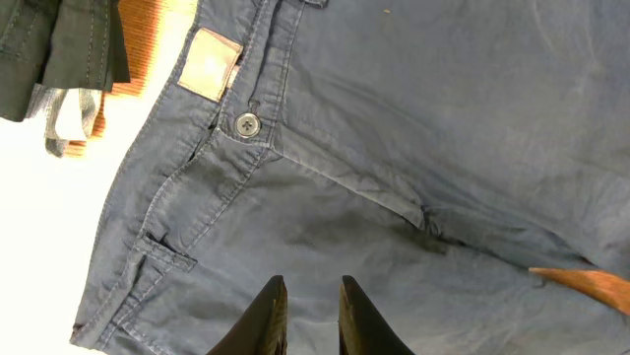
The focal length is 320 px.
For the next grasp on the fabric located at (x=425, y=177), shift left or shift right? Right.
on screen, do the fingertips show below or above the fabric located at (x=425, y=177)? Below.
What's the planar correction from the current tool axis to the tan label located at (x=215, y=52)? Left: 6.8cm and up: 5.3cm.
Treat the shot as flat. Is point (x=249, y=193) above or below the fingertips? Above.
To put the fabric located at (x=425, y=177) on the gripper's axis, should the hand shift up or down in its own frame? Down.
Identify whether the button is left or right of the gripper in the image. Left.
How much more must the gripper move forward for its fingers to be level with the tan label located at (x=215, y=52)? 16.2cm.
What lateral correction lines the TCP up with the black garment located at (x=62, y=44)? Left: 13.4cm.
